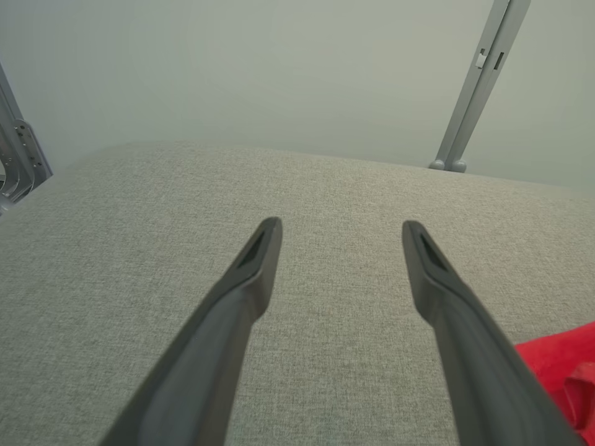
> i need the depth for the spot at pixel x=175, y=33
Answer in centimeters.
55.0 centimeters.
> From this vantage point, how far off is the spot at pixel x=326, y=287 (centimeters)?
23.6 centimeters.
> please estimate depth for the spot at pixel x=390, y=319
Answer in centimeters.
21.7 centimeters.
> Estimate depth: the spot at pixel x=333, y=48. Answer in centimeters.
55.7 centimeters.
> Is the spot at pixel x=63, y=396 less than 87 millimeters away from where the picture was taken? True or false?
False.
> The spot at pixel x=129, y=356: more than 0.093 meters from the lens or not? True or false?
True.
